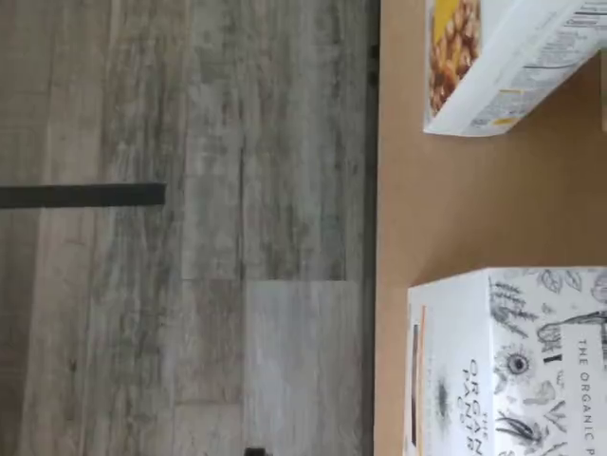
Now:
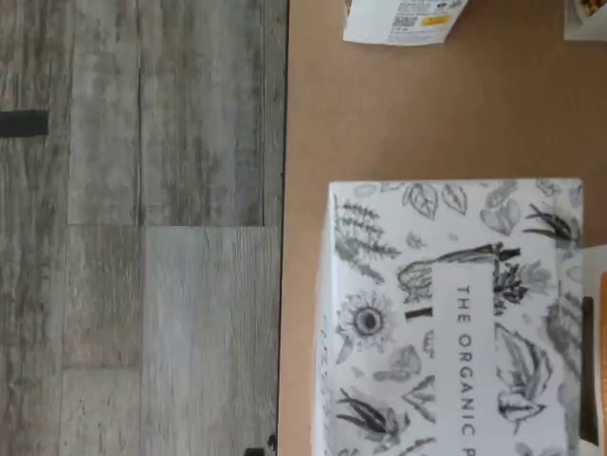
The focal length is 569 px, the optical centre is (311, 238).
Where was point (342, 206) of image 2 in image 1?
[495, 285]
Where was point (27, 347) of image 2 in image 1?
[144, 386]
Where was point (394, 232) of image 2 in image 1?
[533, 303]
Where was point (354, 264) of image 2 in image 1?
[505, 325]
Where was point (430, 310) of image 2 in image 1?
[560, 356]
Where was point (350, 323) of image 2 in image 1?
[505, 365]
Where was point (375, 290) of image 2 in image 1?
[521, 342]
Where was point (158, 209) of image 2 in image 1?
[256, 266]
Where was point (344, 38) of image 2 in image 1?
[425, 130]
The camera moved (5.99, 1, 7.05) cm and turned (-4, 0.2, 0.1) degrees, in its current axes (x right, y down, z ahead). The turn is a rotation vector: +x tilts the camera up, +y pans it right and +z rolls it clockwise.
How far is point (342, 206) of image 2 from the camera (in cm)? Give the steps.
Same point in image 1: (495, 285)
Lens distortion: small
Without the rotation = (495, 285) rotated by (4, -0.2, -0.1) degrees = (492, 245)
Parallax in x = 492 − 342 = 150 px
Pixels from centre = 492 − 311 = 181 px
Depth = (focal length × move right − pixels from centre × move ahead) / parallax = (569 × 5.99 − 181 × 7.05) / 150 = (3408.31 − 1276.05) / 150 = 2132.26 / 150 = 14.2 cm
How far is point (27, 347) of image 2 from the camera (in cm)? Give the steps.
Same point in image 1: (144, 386)
Lens distortion: small
Without the rotation = (144, 386) rotated by (4, -0.2, -0.1) degrees = (145, 345)
Parallax in x = 145 − 27 = 118 px
Pixels from centre = 145 − 311 = -166 px
Depth = (focal length × move right − pixels from centre × move ahead) / parallax = (569 × 5.99 − (-166) × 7.05) / 118 = (3408.31 − (-1170.3)) / 118 = 4578.61 / 118 = 38.8 cm
